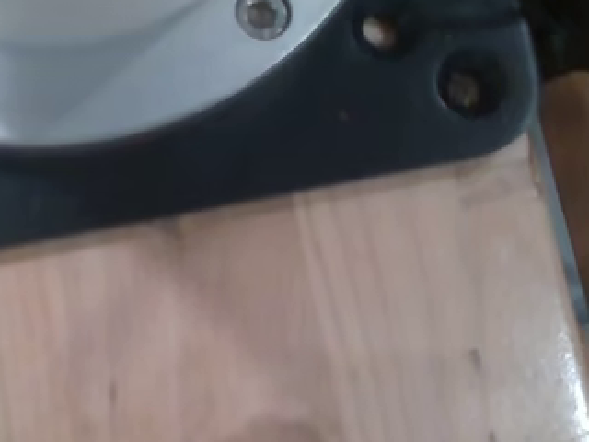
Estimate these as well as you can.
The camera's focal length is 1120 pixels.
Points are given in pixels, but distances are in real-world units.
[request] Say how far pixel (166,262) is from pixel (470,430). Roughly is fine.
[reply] ~2in
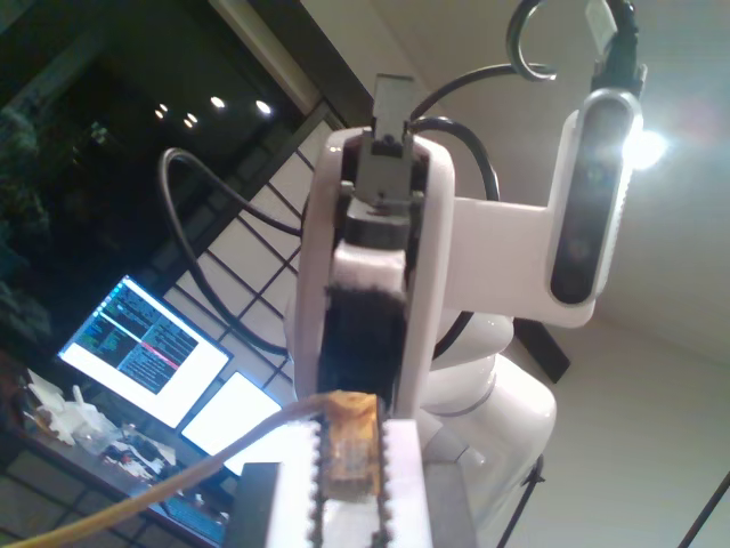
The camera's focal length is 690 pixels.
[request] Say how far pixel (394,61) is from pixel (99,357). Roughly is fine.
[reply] ~76in
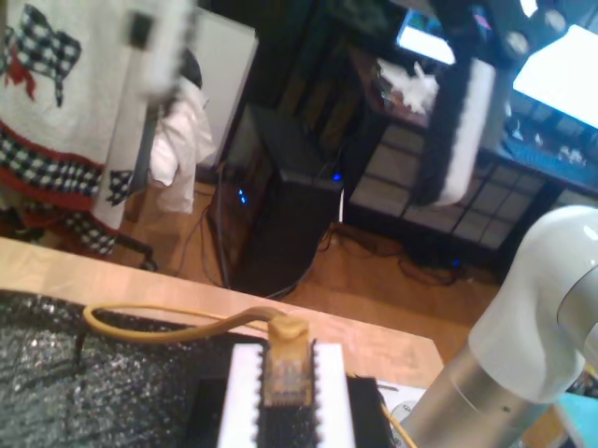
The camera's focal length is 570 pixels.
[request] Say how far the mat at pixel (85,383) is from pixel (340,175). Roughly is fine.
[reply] ~61in
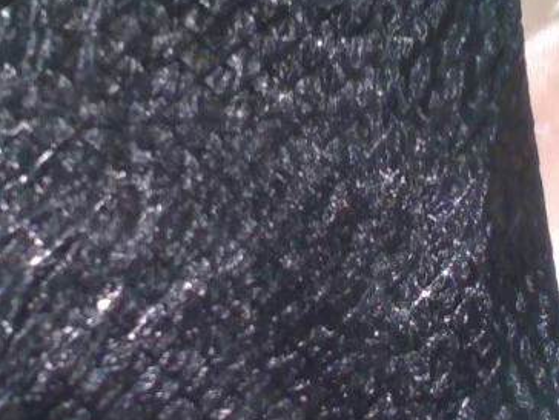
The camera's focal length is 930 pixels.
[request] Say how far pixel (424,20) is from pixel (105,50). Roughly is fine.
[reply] ~4in
